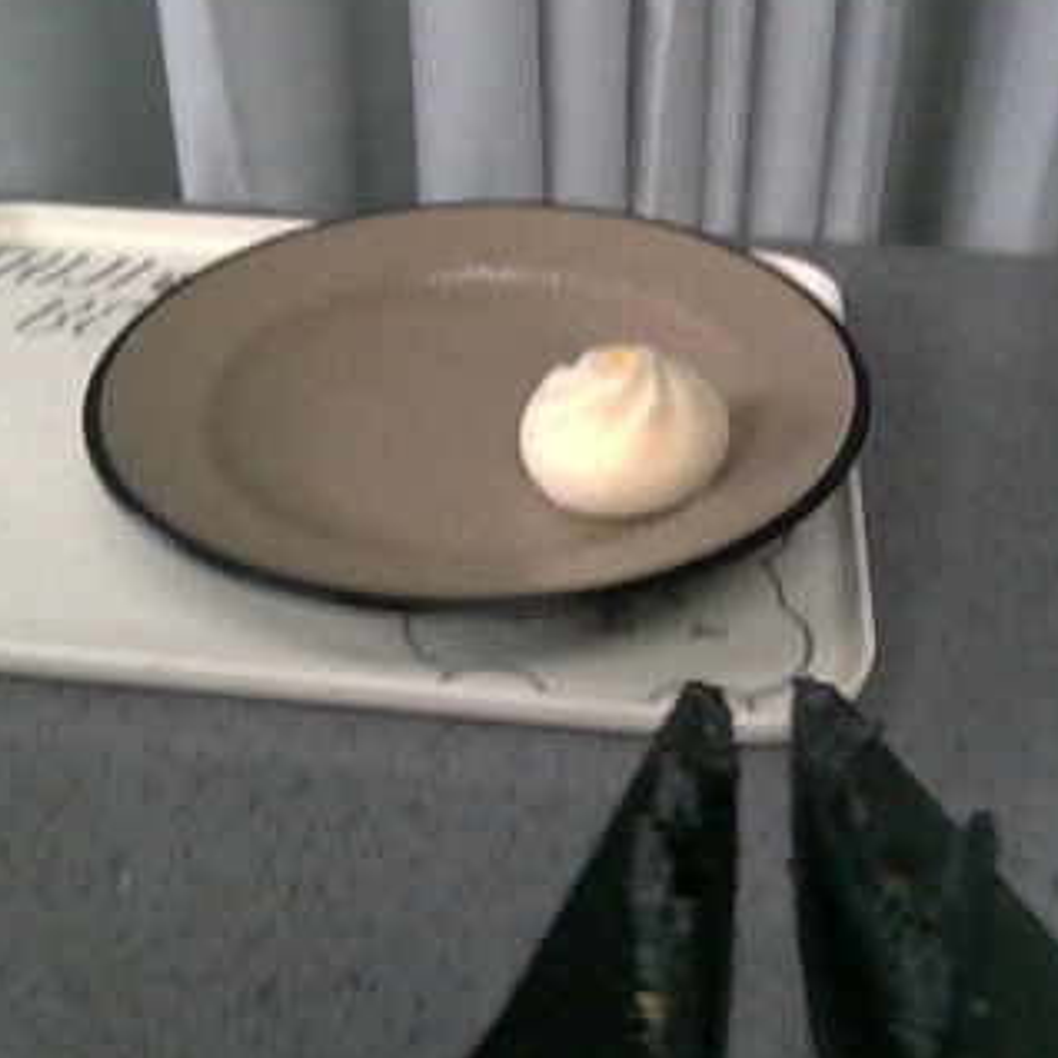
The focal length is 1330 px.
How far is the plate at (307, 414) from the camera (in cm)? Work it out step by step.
True size ~ 22.0 cm
Edge pixels: (84, 405), (866, 405)
Size in the image = 866 - 84 = 782 px
Distance from the camera = focal length * true size / size in the image = 1330 * 22.0 / 782 = 37.4 cm
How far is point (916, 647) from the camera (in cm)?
37.0
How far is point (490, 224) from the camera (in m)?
0.49
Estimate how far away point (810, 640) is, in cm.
36.5
